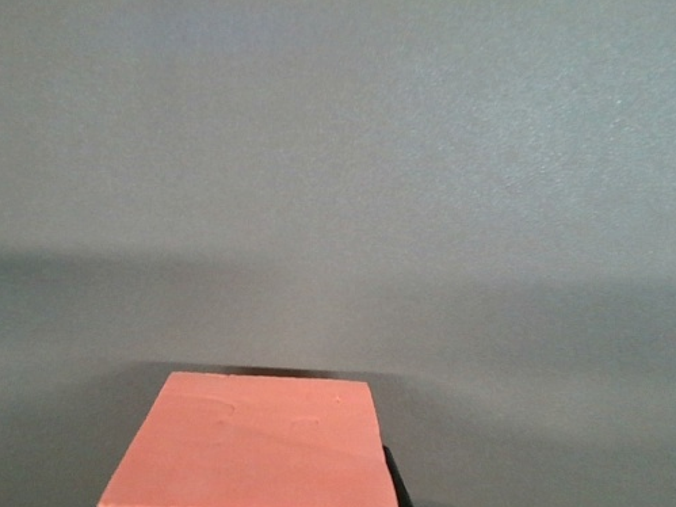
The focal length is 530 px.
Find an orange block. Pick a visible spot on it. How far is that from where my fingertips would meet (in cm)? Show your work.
Where the fingertips would meet: pixel (264, 467), depth ≈ 16.4 cm
Orange block: pixel (248, 490), depth ≈ 10.6 cm
Ahead = object depth − fingertip depth = 10.6 − 16.4 = -5.8 cm
Right of the fingertips ≈ 0.1 cm
Down from the fingertips ≈ -1.6 cm
Total distance = √(ahead² + right² + down²) = √((-5.8)² + 0.1² + (-1.6)²) = 6.0 cm
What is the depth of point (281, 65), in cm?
17.1
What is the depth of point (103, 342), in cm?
18.4
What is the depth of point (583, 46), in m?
0.168
